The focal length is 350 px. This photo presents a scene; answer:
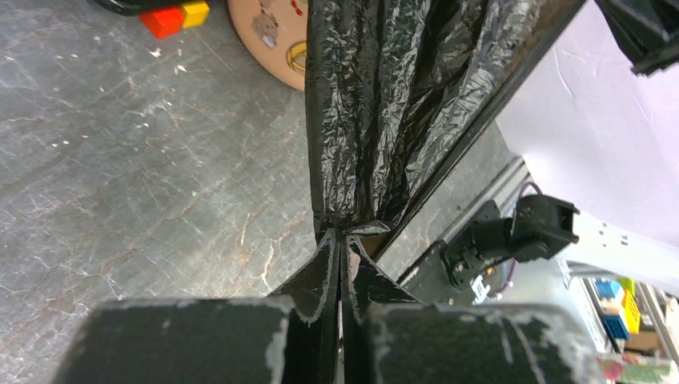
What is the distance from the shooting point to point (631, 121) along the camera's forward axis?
625mm

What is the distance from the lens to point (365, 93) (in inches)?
5.81

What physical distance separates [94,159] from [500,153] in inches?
27.42

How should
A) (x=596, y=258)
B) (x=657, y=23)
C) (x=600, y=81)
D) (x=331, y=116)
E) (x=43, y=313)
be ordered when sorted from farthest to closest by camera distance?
(x=600, y=81)
(x=596, y=258)
(x=657, y=23)
(x=43, y=313)
(x=331, y=116)

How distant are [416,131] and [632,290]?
1122mm

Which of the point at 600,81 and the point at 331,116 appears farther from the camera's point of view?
the point at 600,81

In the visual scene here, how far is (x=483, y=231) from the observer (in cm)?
54.7

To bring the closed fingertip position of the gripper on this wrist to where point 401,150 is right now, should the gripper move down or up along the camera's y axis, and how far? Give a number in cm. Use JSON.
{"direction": "up", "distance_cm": 3.7}

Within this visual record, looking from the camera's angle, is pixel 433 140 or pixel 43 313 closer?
pixel 433 140

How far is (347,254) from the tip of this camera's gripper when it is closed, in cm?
3.9

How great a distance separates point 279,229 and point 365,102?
0.813ft

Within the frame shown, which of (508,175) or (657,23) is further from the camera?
(508,175)

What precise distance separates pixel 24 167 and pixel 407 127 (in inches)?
11.15

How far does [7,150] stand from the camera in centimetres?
24.9

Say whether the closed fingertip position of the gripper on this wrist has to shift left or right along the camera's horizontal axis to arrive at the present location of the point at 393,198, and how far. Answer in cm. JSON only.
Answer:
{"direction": "right", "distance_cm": 2.3}

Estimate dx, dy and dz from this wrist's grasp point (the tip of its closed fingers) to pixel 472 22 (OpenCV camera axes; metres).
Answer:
(0.059, -0.095, 0.004)

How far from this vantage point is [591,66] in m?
0.629

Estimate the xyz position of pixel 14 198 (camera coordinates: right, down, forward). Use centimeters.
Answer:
(-23.7, 0.4, 24.6)

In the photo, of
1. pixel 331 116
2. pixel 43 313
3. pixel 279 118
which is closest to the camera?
pixel 331 116

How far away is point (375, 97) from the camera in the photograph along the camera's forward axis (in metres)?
0.148

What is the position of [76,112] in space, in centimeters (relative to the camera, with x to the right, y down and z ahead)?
(-22.0, -6.6, 28.0)

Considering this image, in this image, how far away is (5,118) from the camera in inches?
9.94

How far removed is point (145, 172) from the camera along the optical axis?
0.302 meters

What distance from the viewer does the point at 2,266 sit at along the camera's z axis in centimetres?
23.5

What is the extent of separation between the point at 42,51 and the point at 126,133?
0.275 feet

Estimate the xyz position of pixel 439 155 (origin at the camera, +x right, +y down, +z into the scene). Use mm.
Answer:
(43, -17, 157)

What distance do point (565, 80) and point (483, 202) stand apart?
29.4cm
